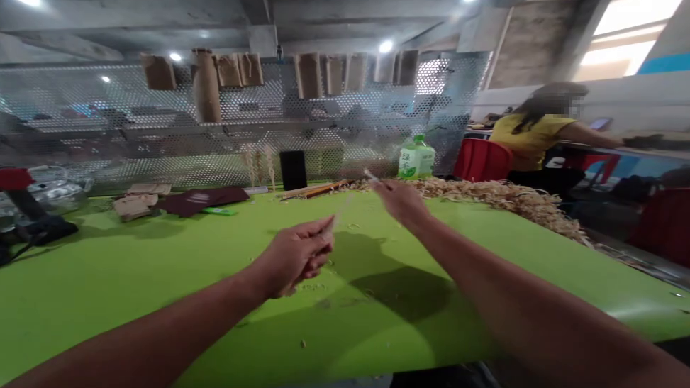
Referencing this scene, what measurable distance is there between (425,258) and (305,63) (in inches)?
26.18

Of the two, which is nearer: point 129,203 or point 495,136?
point 129,203

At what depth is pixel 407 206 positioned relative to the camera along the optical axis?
0.407 metres

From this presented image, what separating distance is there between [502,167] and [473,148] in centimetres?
25.5

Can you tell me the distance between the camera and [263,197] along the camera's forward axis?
0.671m

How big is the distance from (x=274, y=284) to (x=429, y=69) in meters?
0.838

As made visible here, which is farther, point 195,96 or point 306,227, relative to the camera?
point 195,96

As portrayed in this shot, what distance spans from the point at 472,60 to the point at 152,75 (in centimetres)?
90.0

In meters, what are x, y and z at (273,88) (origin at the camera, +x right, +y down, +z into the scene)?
(-1.711, -3.363, 4.958)

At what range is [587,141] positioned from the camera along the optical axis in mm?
1571

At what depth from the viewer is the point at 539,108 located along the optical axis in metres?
1.547

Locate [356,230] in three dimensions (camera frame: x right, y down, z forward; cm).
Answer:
(2.0, 10.4, 52.0)

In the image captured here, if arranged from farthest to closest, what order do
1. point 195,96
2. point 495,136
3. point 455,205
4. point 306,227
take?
point 495,136 > point 455,205 > point 195,96 > point 306,227

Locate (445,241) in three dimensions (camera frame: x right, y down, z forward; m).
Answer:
(0.137, 0.087, 0.358)

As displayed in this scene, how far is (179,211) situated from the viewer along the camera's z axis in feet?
1.809

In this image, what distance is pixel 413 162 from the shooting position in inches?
30.03

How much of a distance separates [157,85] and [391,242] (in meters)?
0.755

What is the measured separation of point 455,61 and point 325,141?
3.071ft

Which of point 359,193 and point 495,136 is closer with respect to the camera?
point 359,193

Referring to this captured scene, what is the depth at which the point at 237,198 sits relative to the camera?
2.106ft

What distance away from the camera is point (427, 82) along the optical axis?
72.5 centimetres

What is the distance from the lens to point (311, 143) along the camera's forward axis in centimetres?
150.3

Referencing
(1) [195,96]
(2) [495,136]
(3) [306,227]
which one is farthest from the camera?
(2) [495,136]
